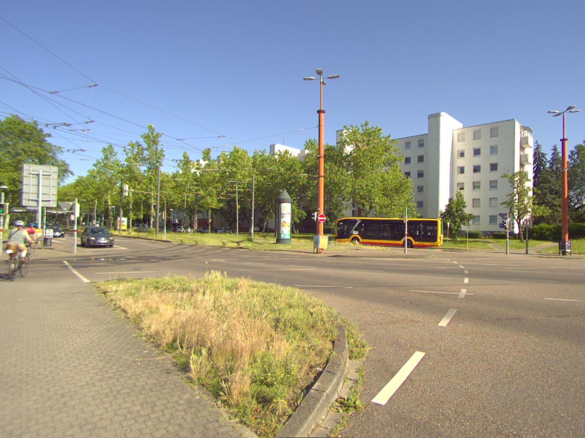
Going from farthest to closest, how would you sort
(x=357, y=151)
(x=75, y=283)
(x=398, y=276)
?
1. (x=357, y=151)
2. (x=398, y=276)
3. (x=75, y=283)

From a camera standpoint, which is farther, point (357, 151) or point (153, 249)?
point (357, 151)

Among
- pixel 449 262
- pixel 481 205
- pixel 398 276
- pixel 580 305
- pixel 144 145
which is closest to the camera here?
pixel 580 305

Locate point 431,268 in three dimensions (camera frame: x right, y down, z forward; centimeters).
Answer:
(525, 180, 1328)

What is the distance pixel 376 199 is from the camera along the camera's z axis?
1821 inches

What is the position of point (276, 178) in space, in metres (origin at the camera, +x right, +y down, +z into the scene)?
(-2.30, -5.65, 52.15)

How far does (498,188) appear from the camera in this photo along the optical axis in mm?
56805

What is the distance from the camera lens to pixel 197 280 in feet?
24.9

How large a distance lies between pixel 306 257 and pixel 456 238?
36.5 metres

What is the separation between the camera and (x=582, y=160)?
7173 centimetres

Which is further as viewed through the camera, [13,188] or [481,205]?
[13,188]

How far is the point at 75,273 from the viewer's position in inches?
429

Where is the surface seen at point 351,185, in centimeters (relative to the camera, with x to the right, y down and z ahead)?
(749, -409, 4521)

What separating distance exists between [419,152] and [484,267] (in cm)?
5695

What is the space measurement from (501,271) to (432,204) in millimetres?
50348

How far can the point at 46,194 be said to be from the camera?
101 feet

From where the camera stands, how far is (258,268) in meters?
12.4

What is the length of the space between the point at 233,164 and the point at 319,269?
41.7m

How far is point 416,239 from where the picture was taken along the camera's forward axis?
3811 cm

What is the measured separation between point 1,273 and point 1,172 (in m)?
63.7

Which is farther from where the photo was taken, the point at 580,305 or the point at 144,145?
the point at 144,145

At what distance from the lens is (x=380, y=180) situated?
52.7m

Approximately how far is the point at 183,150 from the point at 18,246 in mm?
60595
